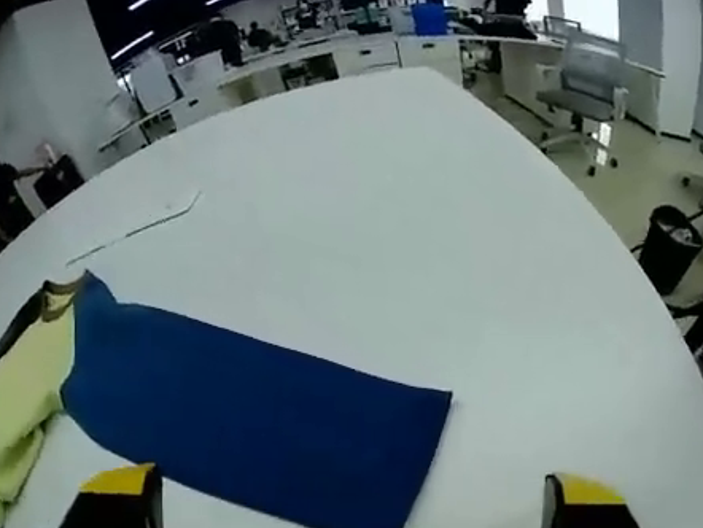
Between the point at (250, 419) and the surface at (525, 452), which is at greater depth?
The point at (250, 419)
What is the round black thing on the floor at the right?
A trash bin
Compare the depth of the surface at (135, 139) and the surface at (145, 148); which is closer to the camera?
The surface at (145, 148)
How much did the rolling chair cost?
The photo doesn't show what the chair cost, so I can't tell.
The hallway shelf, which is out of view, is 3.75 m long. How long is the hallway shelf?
The hallway shelf is 3.75 m long.
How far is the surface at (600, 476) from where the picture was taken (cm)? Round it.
About 11 cm
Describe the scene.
A large white table fills most of the view, with blue and yellow-green fabric lying on it. Two gripper tips with yellow tops show at the bottom edge. Behind the table is an office with desks, a chair on wheels and a black bin.
